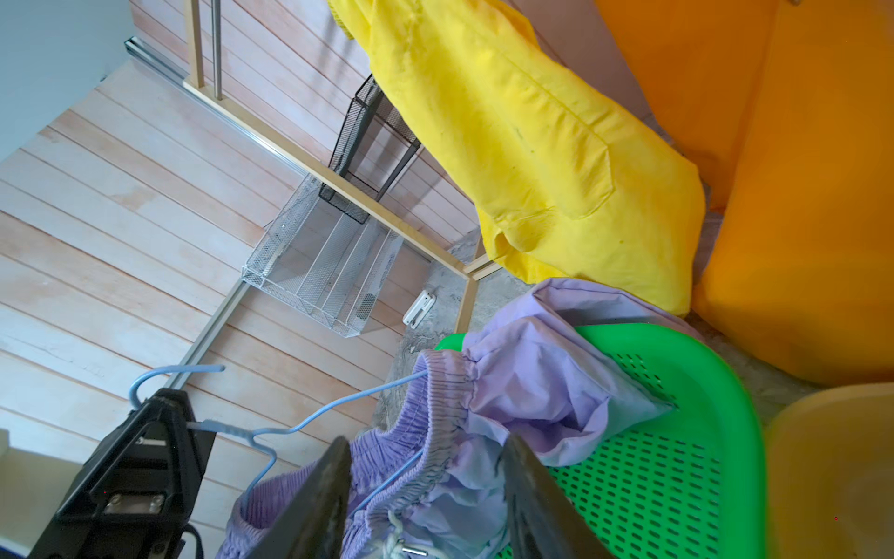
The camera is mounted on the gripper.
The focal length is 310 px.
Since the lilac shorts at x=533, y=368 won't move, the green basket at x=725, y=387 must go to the left in the image to meet it.
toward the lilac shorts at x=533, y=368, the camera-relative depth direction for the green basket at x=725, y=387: farther
